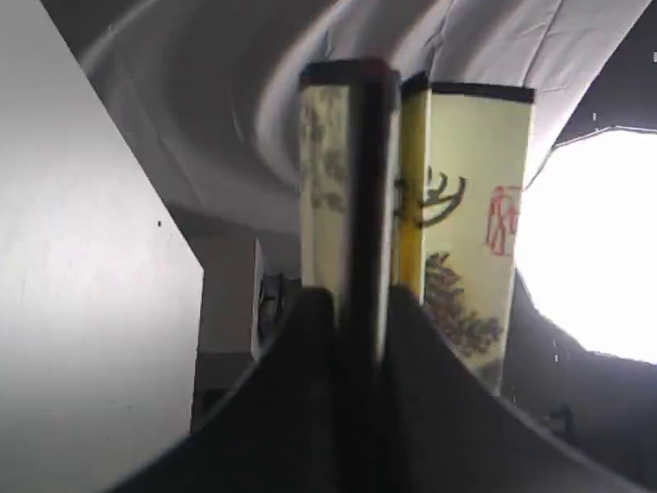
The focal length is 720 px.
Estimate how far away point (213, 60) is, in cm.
169.1
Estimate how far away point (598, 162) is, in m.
2.906
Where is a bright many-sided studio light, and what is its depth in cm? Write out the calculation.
Position in the image: (642, 237)
Endpoints: (631, 358), (655, 132)
Apparent span = √((655 - 631)² + (358 - 132)²) = 227 px
Real span ≈ 90.6 cm
Depth = focal length · real span / apparent span = 720 · 90.6 / 227 = 287.4 cm
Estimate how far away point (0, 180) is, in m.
0.369
